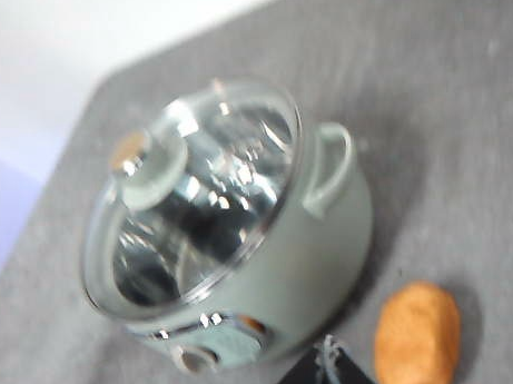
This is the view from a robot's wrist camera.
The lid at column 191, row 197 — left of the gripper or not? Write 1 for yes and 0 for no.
1
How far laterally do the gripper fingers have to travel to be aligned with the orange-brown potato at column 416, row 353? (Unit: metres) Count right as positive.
0.06
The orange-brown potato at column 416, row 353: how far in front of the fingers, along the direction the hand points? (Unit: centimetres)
18
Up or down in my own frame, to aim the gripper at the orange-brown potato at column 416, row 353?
down
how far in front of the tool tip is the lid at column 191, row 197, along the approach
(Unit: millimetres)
381
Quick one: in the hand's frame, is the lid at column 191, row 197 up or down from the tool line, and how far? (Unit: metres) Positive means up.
-0.05
